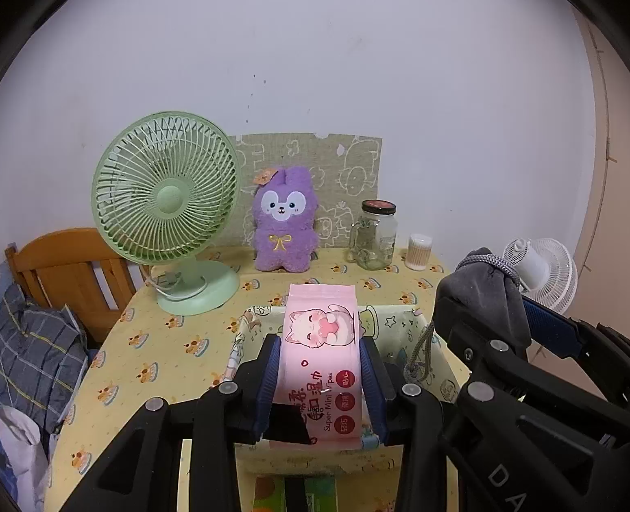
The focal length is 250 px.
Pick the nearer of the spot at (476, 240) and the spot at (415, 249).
The spot at (415, 249).
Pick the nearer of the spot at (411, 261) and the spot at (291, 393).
The spot at (291, 393).
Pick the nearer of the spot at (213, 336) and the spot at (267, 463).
The spot at (267, 463).
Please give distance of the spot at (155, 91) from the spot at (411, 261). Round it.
29 inches.
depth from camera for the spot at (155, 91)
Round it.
16 inches.
